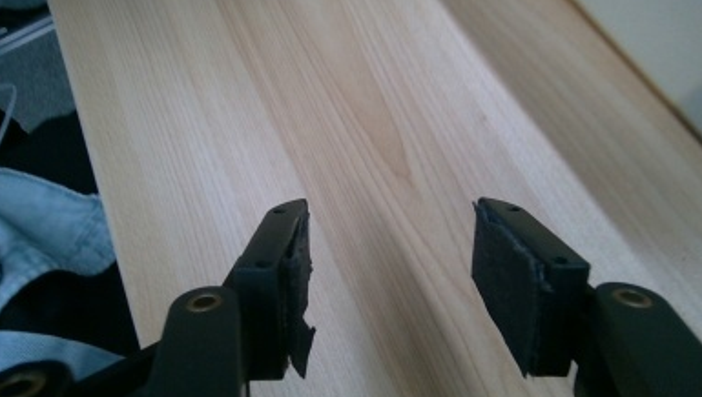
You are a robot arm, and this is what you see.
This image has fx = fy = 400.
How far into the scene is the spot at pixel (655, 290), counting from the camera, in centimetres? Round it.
Around 13 centimetres.
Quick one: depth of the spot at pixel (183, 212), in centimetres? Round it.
Around 17 centimetres.
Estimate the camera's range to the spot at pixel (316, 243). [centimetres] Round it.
Around 15 centimetres.
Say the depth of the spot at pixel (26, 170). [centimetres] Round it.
Around 30 centimetres.
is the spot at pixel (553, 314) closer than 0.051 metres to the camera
No.
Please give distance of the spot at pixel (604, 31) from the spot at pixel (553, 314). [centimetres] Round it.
Around 14 centimetres.
